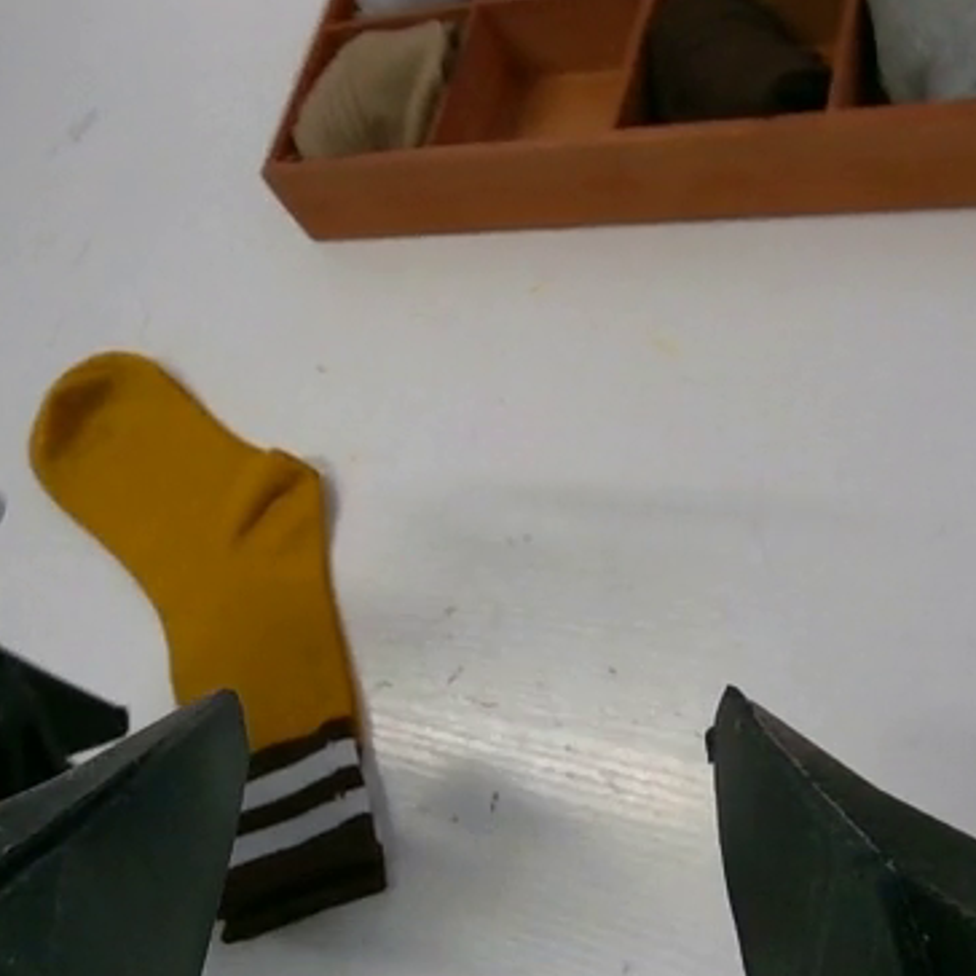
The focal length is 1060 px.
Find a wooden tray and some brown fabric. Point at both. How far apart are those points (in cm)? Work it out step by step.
Wooden tray: at (540, 143), depth ≈ 42.3 cm
Brown fabric: at (725, 63), depth ≈ 40.0 cm
Offset in the image plane ≈ 7.3 cm
Depth offset = 42.3 − 40.0 = 2.3 cm
Straight-line distance = √(offset in the image plane² + depth offset²) = √(7.3² + 2.3²) = 7.7 cm
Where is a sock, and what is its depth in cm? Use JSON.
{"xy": [213, 518], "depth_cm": 48.1}
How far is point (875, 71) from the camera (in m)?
0.403
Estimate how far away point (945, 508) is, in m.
0.357
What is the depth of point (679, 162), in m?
0.410
